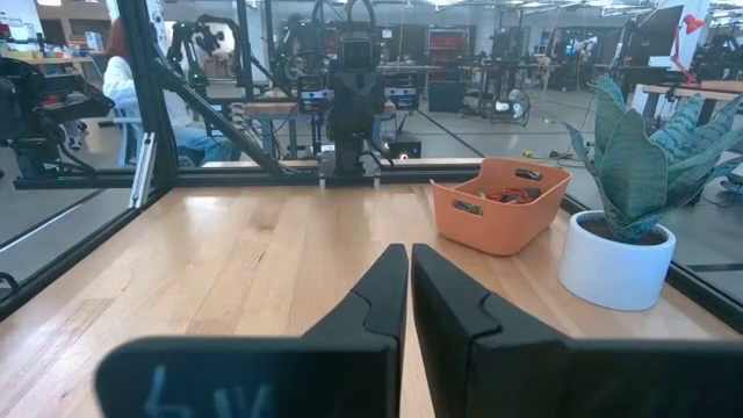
Hey, is the white plant pot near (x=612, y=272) within 100 millimeters of your fingertips right now? True or false? -> false
lateral delta fingertips to the shallow orange plastic bin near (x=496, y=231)
Measure in millimetres. -> right by 148 millimeters
Measured only along the gripper's pointing direction, how far away from the fingertips is the shallow orange plastic bin? Measure in millimetres. -> 336 millimeters
